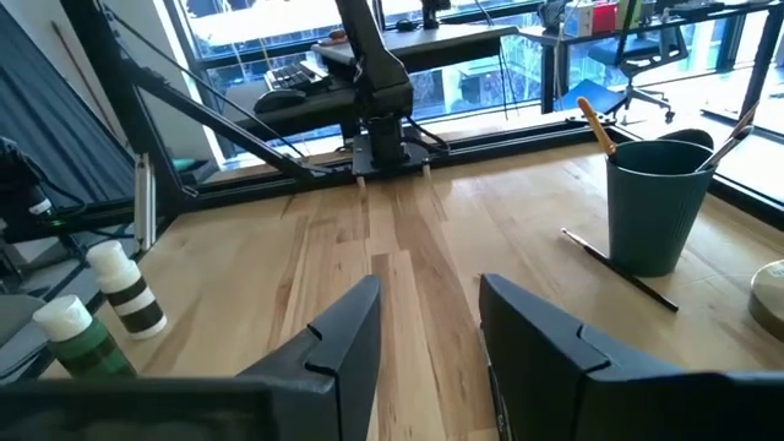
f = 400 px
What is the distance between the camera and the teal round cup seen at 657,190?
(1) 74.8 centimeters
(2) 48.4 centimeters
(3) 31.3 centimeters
(3) 31.3 centimeters
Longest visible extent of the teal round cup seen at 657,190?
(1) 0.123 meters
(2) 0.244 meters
(1) 0.123 meters
